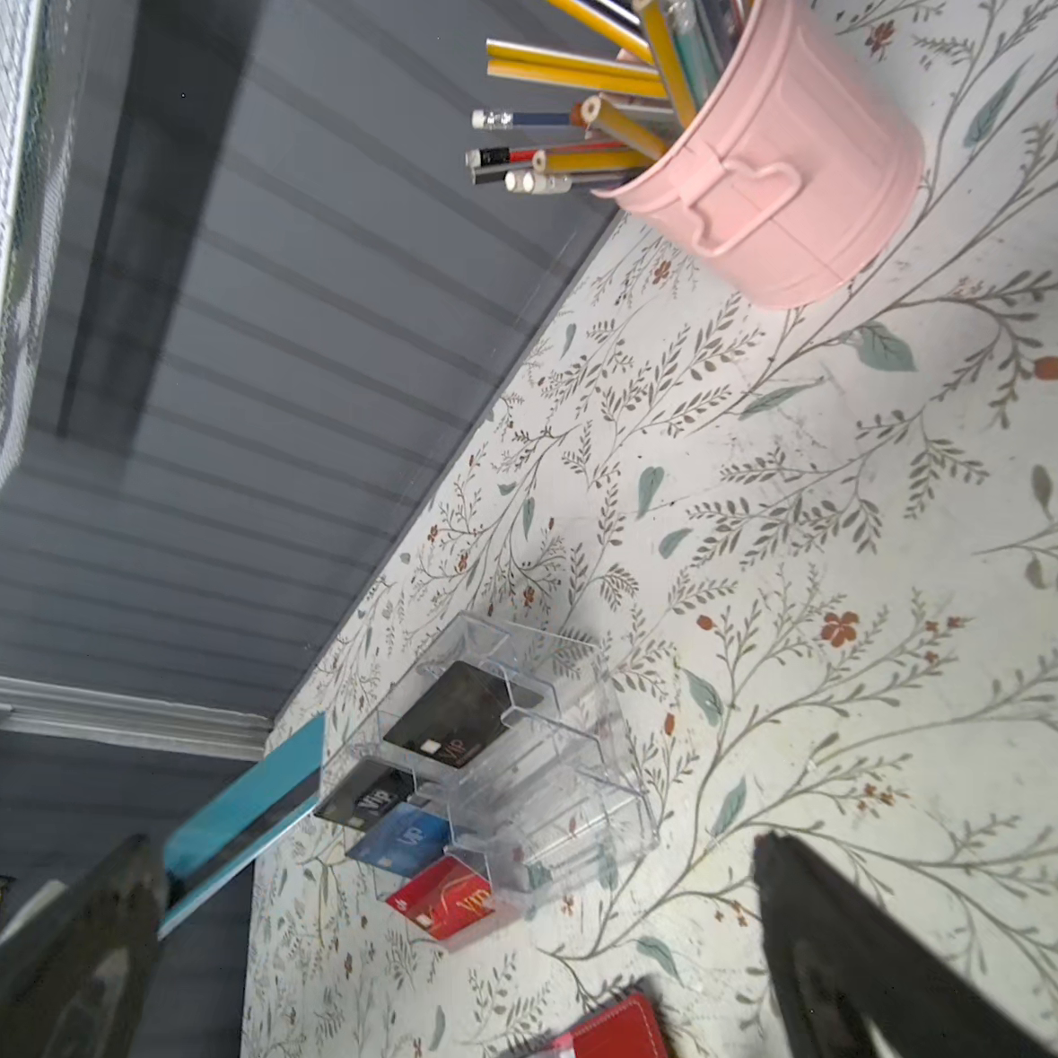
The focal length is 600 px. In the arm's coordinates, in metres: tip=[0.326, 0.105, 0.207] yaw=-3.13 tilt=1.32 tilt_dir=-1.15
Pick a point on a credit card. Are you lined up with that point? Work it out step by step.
Credit card: at (450, 723)
Where the gripper would land if lowered straight down: (1005, 924)
Gap right in the picture ≈ -0.192 m
Gap up in the picture ≈ 0.100 m
Picture right, in the arm's axes = (cos(yaw), sin(yaw)) = (cos(-3.13), sin(-3.13)) = (-1.000, -0.012)
Picture up, in the arm's axes = (-sin(yaw), cos(yaw)) = (0.012, -1.000)
Move = gap right × picture right + gap up × picture up = -0.192 × (-1.000, -0.012) + 0.100 × (0.012, -1.000) = (0.193, -0.098) m
Target = tip + move = (0.326, 0.105) + (0.193, -0.098) = (0.519, 0.007) m
Distance to move = √(0.193² + (-0.098)²) = 0.216 m
Lined up (within 0.02 m)? 0.216 ≥ 0.02, so no
